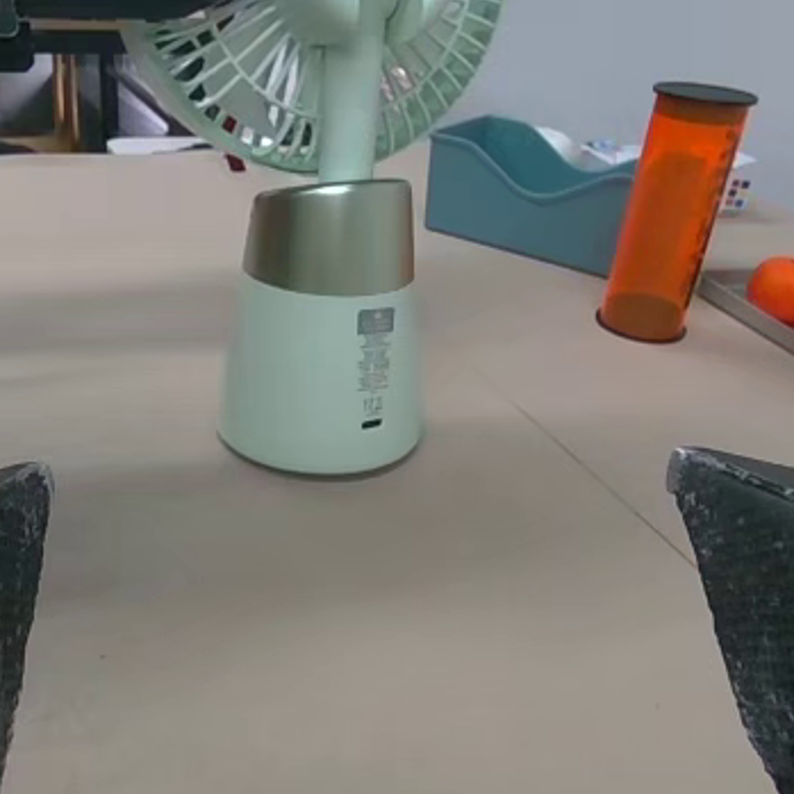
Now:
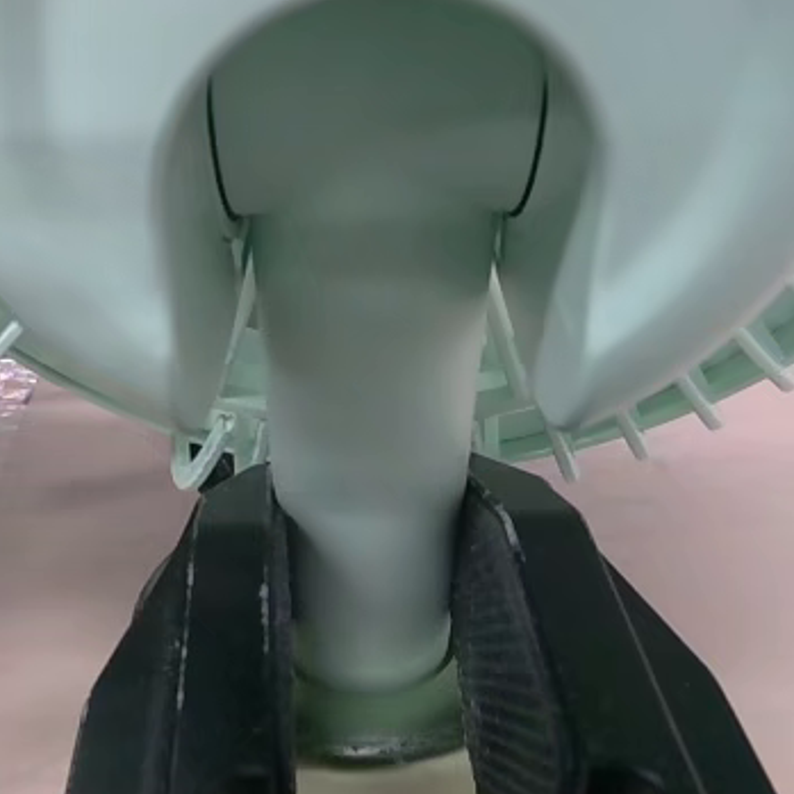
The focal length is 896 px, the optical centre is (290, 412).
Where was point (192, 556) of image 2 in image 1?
on the gripper
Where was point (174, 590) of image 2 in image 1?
on the gripper
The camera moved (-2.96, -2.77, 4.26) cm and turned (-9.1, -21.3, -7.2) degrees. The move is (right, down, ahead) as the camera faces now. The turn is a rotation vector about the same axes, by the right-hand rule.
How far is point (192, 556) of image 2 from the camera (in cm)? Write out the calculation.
In image 1: it moves with the camera, so can't triangulate
Estimated depth: about 7.2 cm
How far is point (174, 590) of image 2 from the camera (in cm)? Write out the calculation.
In image 1: it moves with the camera, so can't triangulate
Estimated depth: about 6.9 cm
